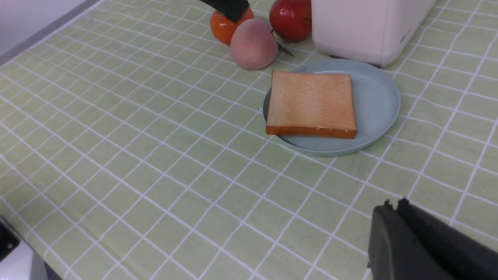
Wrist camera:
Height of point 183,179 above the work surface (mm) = 0
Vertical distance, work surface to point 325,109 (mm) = 30
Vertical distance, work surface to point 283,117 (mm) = 36
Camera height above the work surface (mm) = 362
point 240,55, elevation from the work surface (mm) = 41
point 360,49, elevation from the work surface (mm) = 45
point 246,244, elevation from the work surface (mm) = 0
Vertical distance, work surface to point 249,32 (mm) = 70
